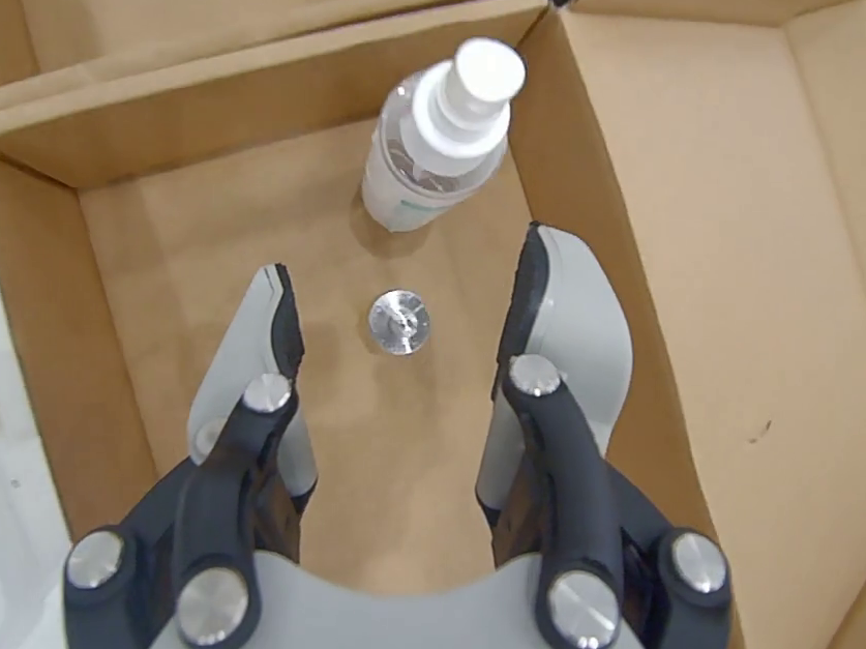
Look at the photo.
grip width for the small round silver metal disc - 2.9cm
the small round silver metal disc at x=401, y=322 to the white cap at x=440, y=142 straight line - 11.5cm
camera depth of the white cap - 12.7cm
